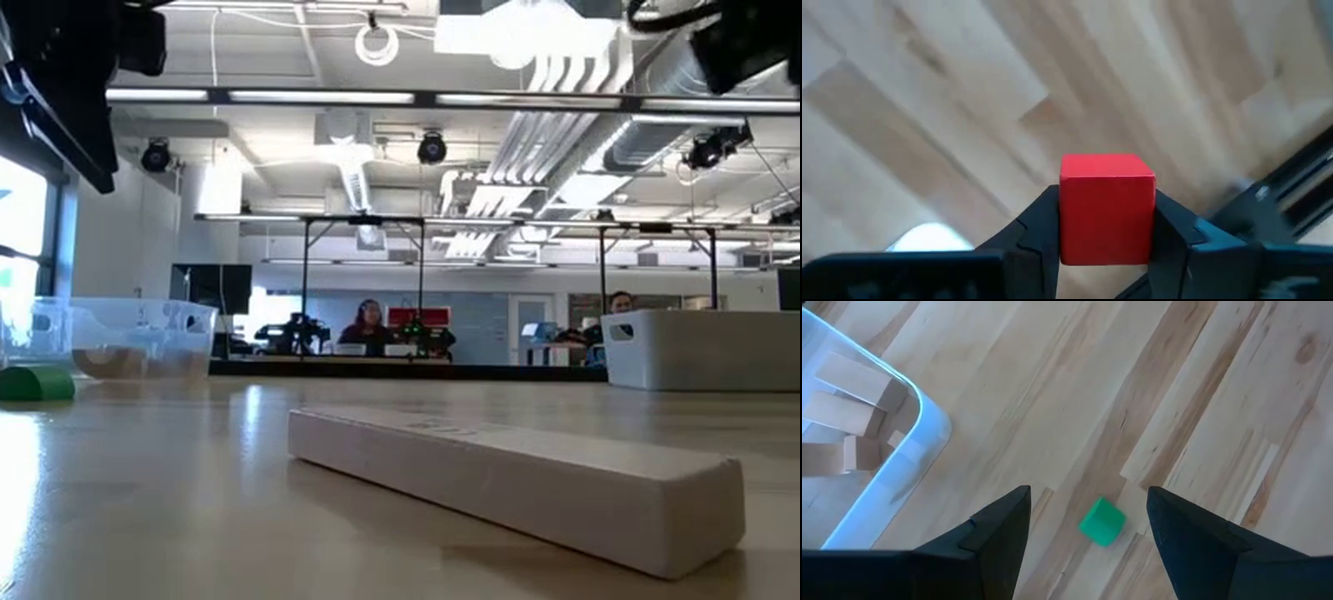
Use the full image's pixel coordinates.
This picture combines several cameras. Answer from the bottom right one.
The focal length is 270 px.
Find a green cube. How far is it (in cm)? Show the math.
Location: (1100, 523)
Endpoints: (1091, 539), (1116, 507)
Span in the image = √((1116 - 1091)² + (539 - 507)²) = 41 px
Physical span ≈ 3.9 cm
Distance from the camera = focal length × physical span / span in the image = 270 × 3.9 / 41 = 25.7 cm
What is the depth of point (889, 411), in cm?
25.8
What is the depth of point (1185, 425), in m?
0.279
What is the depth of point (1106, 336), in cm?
28.4
